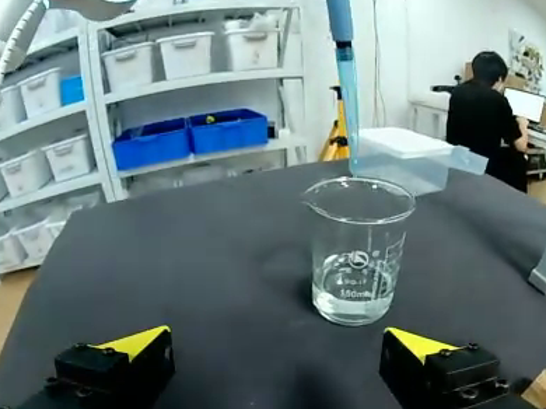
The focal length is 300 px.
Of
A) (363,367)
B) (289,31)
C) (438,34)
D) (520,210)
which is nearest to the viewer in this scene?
(363,367)

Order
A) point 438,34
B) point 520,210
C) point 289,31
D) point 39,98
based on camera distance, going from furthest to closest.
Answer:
point 438,34 > point 289,31 > point 39,98 > point 520,210

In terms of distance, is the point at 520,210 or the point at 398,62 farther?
the point at 398,62

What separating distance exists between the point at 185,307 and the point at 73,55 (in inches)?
82.42

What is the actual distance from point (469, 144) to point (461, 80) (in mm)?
1177

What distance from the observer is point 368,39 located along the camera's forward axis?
208.7 centimetres

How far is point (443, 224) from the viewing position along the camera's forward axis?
287 millimetres

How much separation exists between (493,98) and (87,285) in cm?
164.6

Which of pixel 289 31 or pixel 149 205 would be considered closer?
pixel 149 205

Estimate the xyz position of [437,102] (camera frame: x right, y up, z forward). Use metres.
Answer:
(1.203, 0.774, 1.855)

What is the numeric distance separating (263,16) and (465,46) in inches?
100.41

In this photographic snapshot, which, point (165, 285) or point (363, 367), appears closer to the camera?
point (363, 367)

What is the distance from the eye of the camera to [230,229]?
31.2cm

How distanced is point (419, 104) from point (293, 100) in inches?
39.78

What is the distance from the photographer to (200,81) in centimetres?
143.7

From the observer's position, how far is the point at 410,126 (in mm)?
2421

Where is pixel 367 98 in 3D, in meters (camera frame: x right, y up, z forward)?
(0.781, 0.896, 2.281)

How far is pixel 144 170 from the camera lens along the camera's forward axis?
148.3 cm

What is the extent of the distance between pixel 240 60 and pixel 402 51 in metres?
1.67

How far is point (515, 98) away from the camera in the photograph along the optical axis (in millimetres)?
1408

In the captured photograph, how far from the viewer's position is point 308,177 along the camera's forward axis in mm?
442

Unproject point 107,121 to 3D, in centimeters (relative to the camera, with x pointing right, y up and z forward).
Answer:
(-87.4, 45.5, 134.7)

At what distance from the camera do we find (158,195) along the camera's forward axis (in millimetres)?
428
